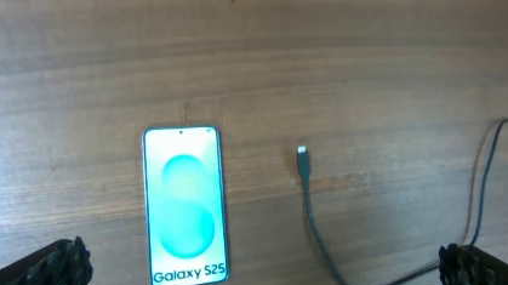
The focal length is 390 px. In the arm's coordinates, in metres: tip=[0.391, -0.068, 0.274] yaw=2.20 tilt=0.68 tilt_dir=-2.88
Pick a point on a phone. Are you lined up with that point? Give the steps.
Phone: pixel (180, 149)
Where the gripper would land if lowered vertically: (185, 209)
Offset right in the image: about -0.006 m
Offset up in the image: about 0.054 m
Image right, in the arm's axes = (cos(yaw), sin(yaw)) = (cos(2.20), sin(2.20)) = (-0.589, 0.808)
Image up, in the arm's axes = (-sin(yaw), cos(yaw)) = (-0.808, -0.589)
Move = offset right * image right + offset up * image up = -0.006 * (-0.589, 0.808) + 0.054 * (-0.808, -0.589) = (-0.040, -0.037) m
Goal = tip + move = (0.391, -0.068) + (-0.040, -0.037) = (0.351, -0.105) m
Length of the move = sqrt((-0.040)^2 + (-0.037)^2) = 0.054 m
Lined up (within 0.02 m)? 0.054 >= 0.02, so no
